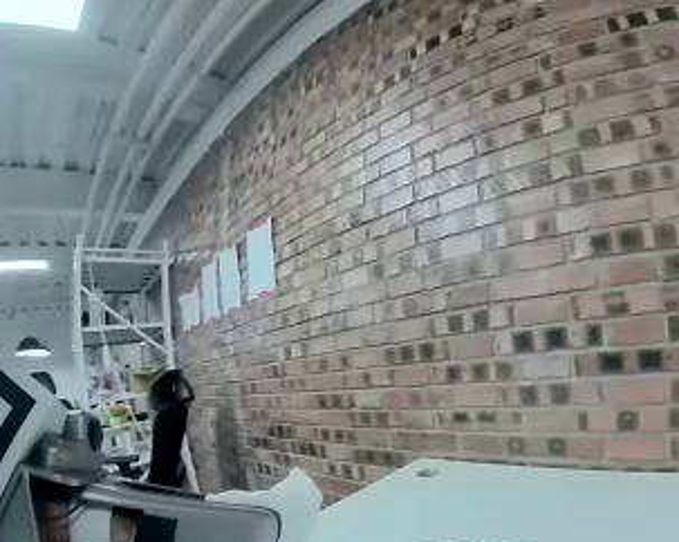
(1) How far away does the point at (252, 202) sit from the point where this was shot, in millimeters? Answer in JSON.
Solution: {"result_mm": 1635}
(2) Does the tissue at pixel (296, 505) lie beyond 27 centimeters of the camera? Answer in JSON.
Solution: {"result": false}
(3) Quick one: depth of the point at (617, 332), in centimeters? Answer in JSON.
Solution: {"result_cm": 48.9}
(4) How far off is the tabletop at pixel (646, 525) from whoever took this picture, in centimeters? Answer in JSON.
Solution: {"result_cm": 23.9}
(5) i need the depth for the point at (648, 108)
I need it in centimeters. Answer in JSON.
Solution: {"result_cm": 51.3}
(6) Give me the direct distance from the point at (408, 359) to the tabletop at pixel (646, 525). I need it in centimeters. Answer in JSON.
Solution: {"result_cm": 67.0}
